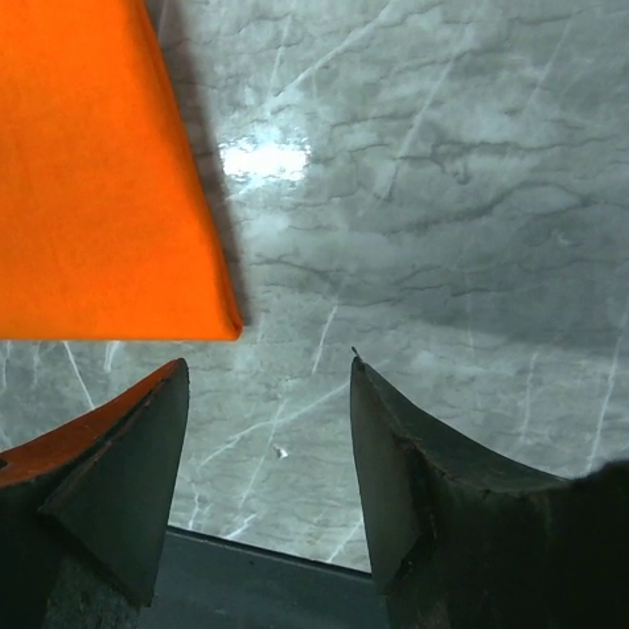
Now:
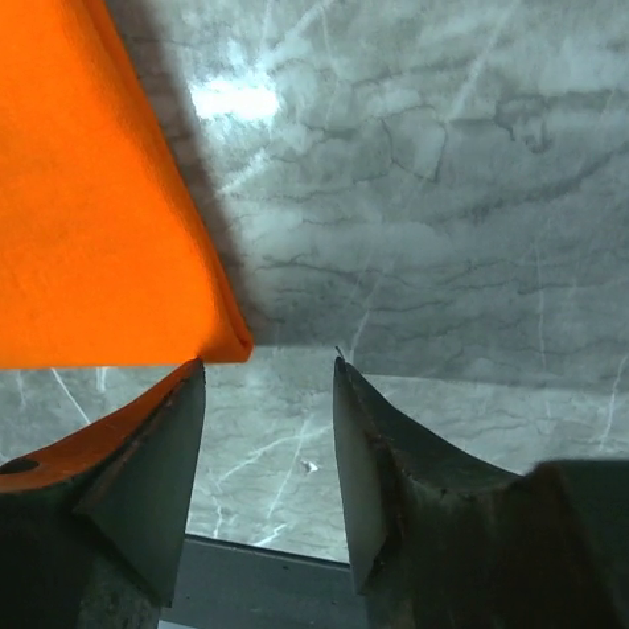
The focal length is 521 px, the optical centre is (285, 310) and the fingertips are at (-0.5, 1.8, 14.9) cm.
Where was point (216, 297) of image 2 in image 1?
[216, 283]
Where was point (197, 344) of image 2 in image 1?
[197, 324]
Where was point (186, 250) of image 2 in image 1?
[197, 241]
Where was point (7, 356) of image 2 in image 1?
[37, 324]
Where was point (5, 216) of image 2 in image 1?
[58, 203]
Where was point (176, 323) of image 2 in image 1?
[181, 304]
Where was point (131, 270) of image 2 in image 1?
[151, 255]
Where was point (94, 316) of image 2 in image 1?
[114, 294]
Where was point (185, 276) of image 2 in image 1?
[194, 264]
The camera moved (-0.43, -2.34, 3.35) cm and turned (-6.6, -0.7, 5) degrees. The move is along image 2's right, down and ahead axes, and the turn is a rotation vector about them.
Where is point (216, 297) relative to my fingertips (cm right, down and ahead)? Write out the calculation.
Match in image 1: (216, 283)
Lens distortion: small
Corrected for the turn = (216, 283) rotated by (6.6, 0.7, -5) degrees = (217, 228)
Shift in y = 228 - 297 = -69 px
Pixels from centre = 228 - 310 = -82 px
Depth = (focal length × move down - pixels from centre × move ahead) / shift = (521 × (-2.34) - (-82) × 3.35) / (-69) = (-1219.14 - (-274.7)) / (-69) = -944.44 / (-69) = 13.7 cm
Right of the camera = (x - centre x) × depth / focal length = (216 - 285) × 13.7 / 521 = -1.8 cm
Down from the camera = (y - centre y) × depth / focal length = (297 - 310) × 13.7 / 521 = -0.3 cm
From the fingertips = (right, down, depth) - fingertips = (-1.8, -0.3, 13.7) - (-0.5, 1.8, 14.9) = (-1.3, -2.1, -1.2) cm
Between the fingers? no
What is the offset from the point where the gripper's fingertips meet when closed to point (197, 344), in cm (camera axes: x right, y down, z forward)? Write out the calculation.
Match in image 1: (197, 324)
Lens distortion: small
Corrected for the turn = (197, 324) rotated by (6.6, 0.7, -5) degrees = (202, 271)
Shift in y = 271 - 344 = -73 px
Pixels from centre = 271 - 310 = -39 px
Depth = (focal length × move down - pixels from centre × move ahead) / shift = (521 × (-2.34) - (-39) × 3.35) / (-73) = (-1219.14 - (-130.65)) / (-73) = -1088.49 / (-73) = 14.9 cm
Right of the camera = (x - centre x) × depth / focal length = (197 - 285) × 14.9 / 521 = -2.5 cm
Down from the camera = (y - centre y) × depth / focal length = (344 - 310) × 14.9 / 521 = 1.0 cm
From the fingertips = (right, down, depth) - fingertips = (-2.5, 1.0, 14.9) - (-0.5, 1.8, 14.9) = (-2.0, -0.8, 0.0) cm
Between the fingers? maybe
